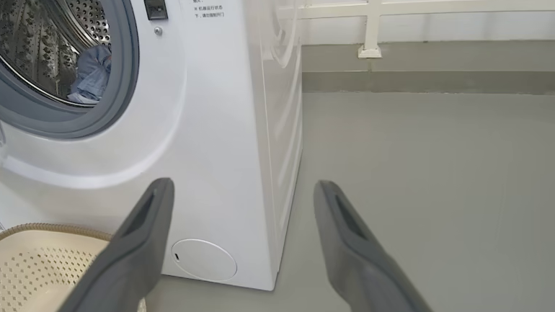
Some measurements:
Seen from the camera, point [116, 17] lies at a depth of 13.3 inches.
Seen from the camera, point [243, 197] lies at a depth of 17.4 inches.
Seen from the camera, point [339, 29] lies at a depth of 44.7 inches.
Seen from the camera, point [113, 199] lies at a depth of 19.2 inches.
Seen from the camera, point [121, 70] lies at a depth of 14.9 inches.
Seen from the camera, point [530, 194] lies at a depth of 28.4 inches.
